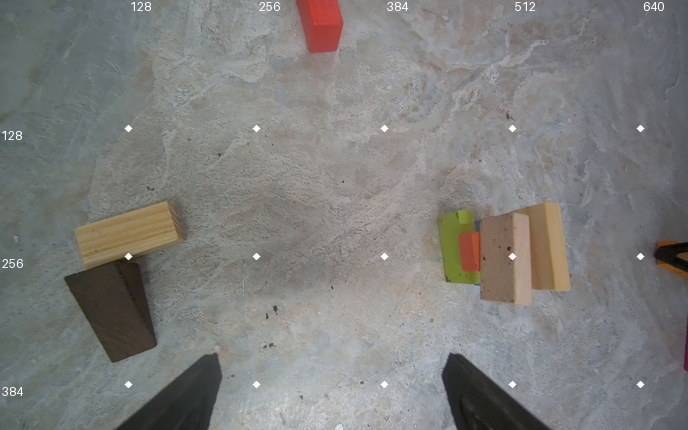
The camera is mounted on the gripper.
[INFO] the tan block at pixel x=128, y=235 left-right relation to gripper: left
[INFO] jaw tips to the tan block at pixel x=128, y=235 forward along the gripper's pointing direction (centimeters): 9
